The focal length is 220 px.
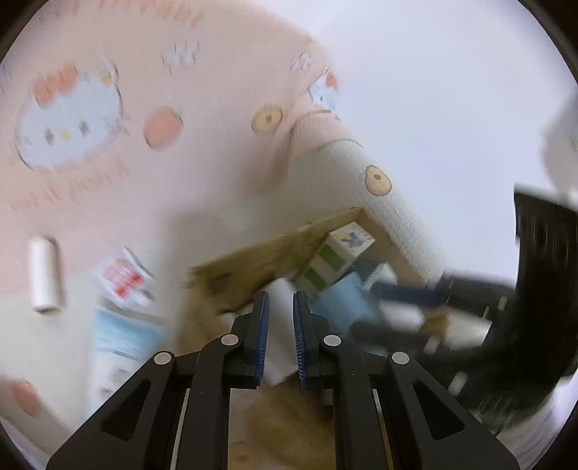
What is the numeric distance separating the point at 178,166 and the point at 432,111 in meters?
0.527

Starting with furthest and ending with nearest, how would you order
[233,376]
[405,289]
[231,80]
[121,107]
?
[231,80], [121,107], [405,289], [233,376]

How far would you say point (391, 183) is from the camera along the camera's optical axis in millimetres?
371

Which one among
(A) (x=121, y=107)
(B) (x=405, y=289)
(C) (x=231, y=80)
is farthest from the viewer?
(C) (x=231, y=80)

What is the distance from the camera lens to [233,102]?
0.350 meters

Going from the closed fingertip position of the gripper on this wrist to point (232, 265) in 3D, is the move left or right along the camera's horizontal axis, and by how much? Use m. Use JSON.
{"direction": "left", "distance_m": 0.046}

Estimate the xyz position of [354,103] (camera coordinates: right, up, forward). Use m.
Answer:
(0.159, 0.314, 0.417)

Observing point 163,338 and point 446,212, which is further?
point 446,212

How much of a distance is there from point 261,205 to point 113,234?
0.311 m

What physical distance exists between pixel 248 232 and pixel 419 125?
1.418 feet

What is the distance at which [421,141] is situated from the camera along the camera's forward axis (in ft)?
1.183

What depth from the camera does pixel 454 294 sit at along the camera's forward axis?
0.135 metres

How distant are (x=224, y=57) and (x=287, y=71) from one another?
0.152 m

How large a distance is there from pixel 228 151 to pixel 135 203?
20.6 centimetres

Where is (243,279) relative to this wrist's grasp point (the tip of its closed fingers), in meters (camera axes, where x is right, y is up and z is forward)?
(-0.042, -0.005, 0.094)

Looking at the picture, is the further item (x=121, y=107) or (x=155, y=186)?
(x=155, y=186)

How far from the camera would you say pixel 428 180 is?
0.363 metres

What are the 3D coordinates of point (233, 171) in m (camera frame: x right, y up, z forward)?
(-0.106, 0.144, 0.435)

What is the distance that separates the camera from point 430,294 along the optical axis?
5.78 inches

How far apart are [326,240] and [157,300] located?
26.4 centimetres

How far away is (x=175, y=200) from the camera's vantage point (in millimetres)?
371

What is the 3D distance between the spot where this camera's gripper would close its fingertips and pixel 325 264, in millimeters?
172

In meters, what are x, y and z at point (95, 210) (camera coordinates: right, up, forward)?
(-0.304, 0.049, 0.256)

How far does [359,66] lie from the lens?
37.8 cm

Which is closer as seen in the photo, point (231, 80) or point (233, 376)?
point (233, 376)

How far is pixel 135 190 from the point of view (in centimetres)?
30.5

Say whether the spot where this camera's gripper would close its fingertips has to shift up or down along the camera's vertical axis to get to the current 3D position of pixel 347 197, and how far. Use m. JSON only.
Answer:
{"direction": "up", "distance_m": 0.109}
